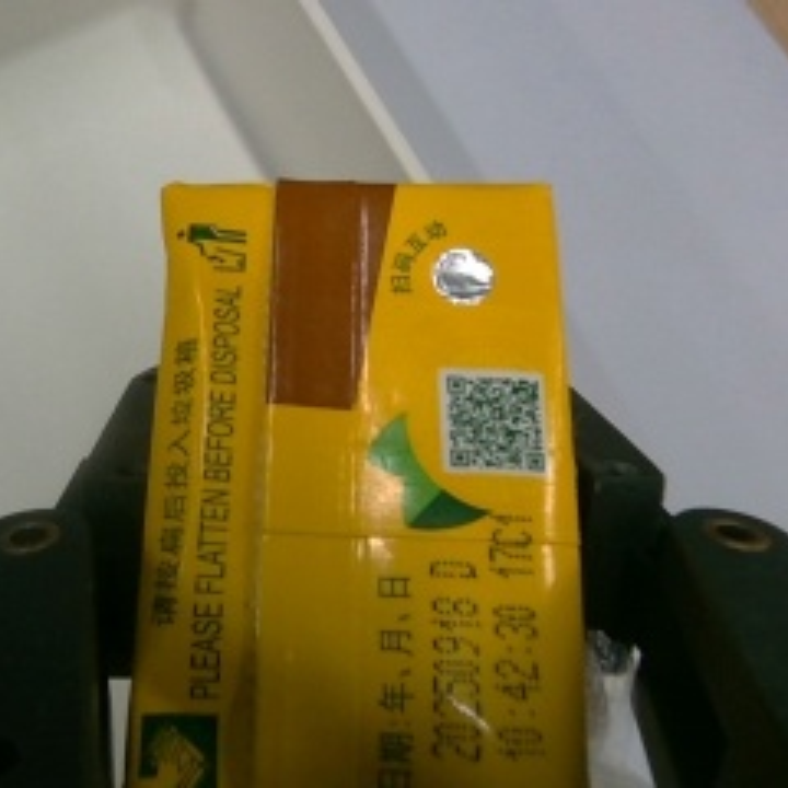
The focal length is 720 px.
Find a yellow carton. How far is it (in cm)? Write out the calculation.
Location: (392, 602)
Edges: (152, 485), (572, 485)
Span in the image = 572 - 152 = 420 px
True span ≈ 4.4 cm
Distance from the camera = focal length · true span / span in the image = 720 · 4.4 / 420 = 7.5 cm
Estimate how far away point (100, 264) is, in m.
0.262
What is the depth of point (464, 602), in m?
0.070
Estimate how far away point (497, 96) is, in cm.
27.8
